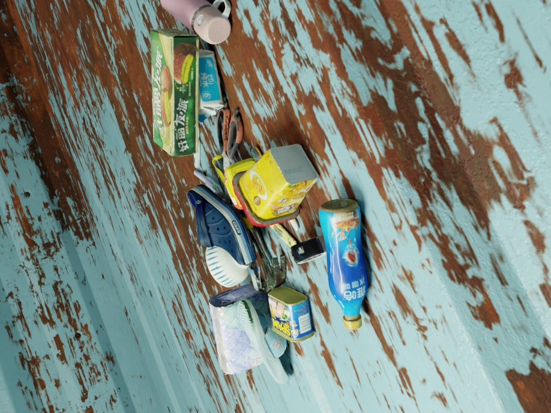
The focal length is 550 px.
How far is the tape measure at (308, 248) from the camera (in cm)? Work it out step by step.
Edge pixels: (292, 255), (324, 244)
Real size parallel to the image plane ≈ 6.0 cm
Size in the image = √((324 − 292)² + (255 − 244)²) = 34 px
Depth = focal length × real size / size in the image = 550 × 6.0 / 34 = 97.1 cm
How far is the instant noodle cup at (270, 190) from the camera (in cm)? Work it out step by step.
Edge pixels: (241, 207), (313, 165)
Real size parallel to the image plane ≈ 14.6 cm
Size in the image = √((313 − 241)² + (207 − 165)²) = 83 px
Depth = focal length × real size / size in the image = 550 × 14.6 / 83 = 96.7 cm
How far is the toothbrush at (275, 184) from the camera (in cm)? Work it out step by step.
Edge pixels: (275, 147), (275, 224)
Real size parallel to the image plane ≈ 14.9 cm
Size in the image = 224 − 147 = 77 px
Depth = focal length × real size / size in the image = 550 × 14.9 / 77 = 106.4 cm
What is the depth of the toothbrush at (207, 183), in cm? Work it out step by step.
Edge pixels: (194, 170), (223, 194)
Real size parallel to the image plane ≈ 9.2 cm
Size in the image = √((223 − 194)² + (194 − 170)²) = 38 px
Depth = focal length × real size / size in the image = 550 × 9.2 / 38 = 133.2 cm
